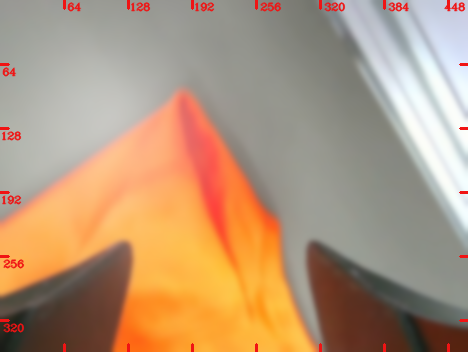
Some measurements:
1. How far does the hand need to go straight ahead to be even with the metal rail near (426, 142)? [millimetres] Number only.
85
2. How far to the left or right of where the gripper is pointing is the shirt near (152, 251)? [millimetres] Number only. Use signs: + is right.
-50
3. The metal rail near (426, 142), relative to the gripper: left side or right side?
right
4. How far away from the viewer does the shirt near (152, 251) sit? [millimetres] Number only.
237
